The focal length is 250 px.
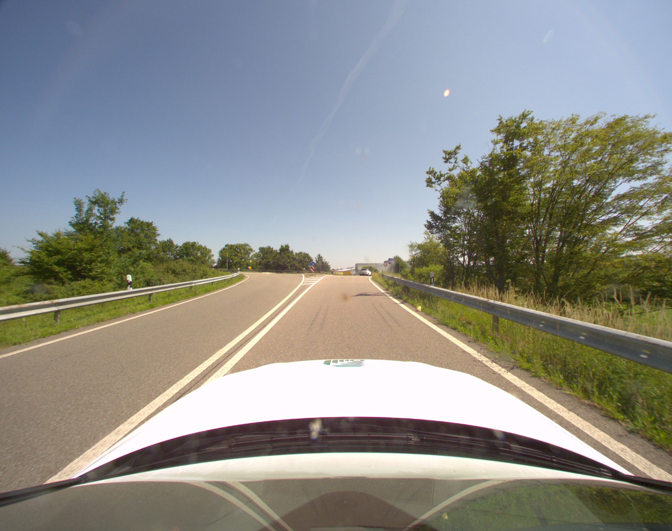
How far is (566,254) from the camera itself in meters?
9.85

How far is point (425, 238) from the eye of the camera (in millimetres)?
28499

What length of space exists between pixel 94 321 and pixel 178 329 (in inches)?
117

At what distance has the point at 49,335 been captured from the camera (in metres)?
5.81

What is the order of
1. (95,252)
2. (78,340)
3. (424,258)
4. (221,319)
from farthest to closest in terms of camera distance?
(424,258)
(95,252)
(221,319)
(78,340)

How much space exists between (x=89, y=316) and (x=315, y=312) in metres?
7.15

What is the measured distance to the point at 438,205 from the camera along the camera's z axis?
15.0 m

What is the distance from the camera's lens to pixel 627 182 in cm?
934

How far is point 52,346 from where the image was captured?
16.7 feet

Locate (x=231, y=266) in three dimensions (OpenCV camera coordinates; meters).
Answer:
(-30.95, 0.70, 71.10)

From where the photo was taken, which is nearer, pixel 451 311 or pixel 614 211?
pixel 451 311

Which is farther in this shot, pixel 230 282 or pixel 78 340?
pixel 230 282

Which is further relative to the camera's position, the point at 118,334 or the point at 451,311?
the point at 451,311

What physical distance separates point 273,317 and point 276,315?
0.77 feet

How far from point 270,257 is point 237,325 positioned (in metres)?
69.0

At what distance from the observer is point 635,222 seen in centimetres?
934

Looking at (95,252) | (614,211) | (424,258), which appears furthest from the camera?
(424,258)

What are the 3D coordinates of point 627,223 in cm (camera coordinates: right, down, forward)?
(1078, -150, 945)

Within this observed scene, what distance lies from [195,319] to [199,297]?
6137 mm

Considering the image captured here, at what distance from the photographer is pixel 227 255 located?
70.4 metres

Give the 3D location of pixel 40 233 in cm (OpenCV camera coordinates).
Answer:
(-1329, -135, 1114)

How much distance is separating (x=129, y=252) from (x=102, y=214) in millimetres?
2316

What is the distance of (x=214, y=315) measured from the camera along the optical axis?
8.01m
